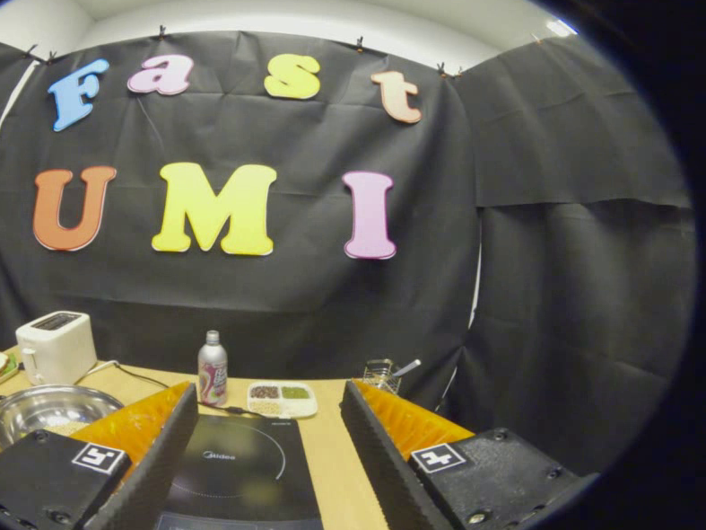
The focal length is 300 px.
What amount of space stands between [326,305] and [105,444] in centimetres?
82.4

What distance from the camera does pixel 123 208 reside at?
64.4 cm

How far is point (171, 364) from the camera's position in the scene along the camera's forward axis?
0.71m

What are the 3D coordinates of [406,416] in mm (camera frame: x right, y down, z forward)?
(29, 73, 110)

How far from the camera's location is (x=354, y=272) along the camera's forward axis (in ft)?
2.94

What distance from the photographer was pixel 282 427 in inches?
17.09

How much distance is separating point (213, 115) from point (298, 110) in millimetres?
285

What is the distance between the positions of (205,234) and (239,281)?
0.624ft

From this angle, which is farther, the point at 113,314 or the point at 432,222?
the point at 432,222

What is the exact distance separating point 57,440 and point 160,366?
879mm

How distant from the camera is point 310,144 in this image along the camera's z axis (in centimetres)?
87.7

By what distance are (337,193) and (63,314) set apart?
908mm

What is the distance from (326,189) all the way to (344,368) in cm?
65.1

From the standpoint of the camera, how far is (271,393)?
0.60m

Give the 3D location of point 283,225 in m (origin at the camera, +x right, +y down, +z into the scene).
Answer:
(-0.205, -0.137, 0.841)

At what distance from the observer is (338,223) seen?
0.88 metres

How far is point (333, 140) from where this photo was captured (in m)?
0.89

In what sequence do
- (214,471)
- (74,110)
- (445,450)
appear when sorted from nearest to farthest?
(445,450) → (214,471) → (74,110)

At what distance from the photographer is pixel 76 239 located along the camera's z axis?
57.0 centimetres

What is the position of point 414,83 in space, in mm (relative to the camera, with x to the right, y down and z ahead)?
(339, -857, 994)

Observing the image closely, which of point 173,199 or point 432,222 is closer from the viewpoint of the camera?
point 173,199

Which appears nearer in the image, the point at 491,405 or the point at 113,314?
the point at 113,314

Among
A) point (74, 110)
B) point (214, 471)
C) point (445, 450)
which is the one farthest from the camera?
point (74, 110)
